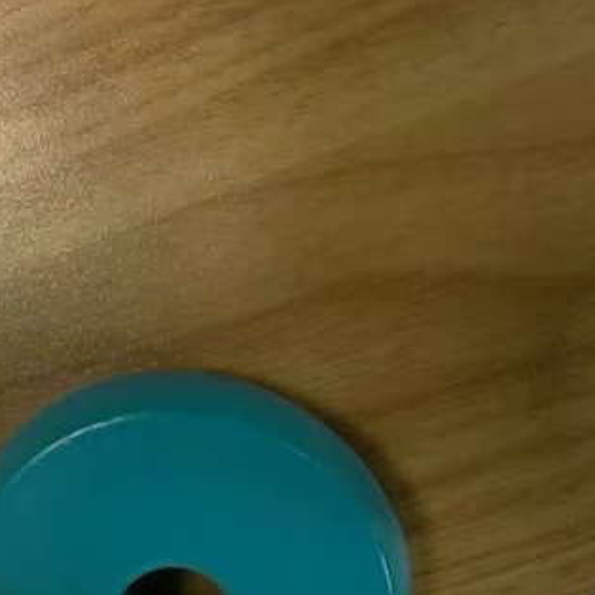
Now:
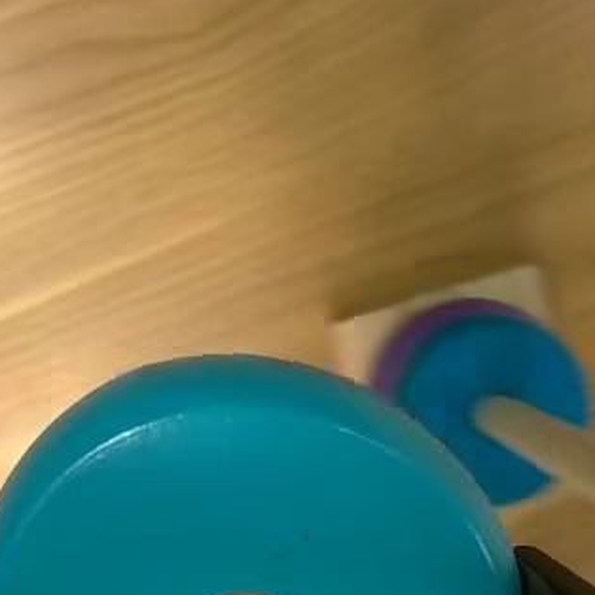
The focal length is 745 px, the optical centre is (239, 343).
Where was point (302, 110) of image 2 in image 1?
out of view
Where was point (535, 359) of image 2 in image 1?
out of view
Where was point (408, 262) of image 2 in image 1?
out of view
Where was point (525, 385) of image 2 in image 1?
out of view
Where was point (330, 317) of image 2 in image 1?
out of view
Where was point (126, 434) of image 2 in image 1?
moved
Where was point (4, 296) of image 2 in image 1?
out of view
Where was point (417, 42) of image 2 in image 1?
out of view
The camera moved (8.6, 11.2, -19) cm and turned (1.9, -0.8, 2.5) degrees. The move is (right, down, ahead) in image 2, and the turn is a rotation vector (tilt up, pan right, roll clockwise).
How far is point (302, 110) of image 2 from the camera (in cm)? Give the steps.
Match in image 1: out of view, so can't triangulate
Depth ~ 29.8 cm
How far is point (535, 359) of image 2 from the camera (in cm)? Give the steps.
Match in image 1: out of view, so can't triangulate
Depth ~ 24.5 cm
